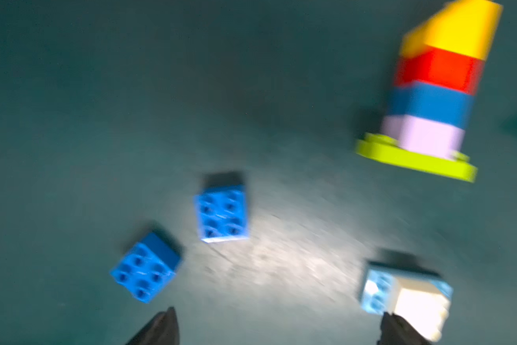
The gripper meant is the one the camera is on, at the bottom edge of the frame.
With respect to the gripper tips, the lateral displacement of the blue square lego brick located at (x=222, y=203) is four centimetres left.
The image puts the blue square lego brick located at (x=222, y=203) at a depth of eighteen centimetres.
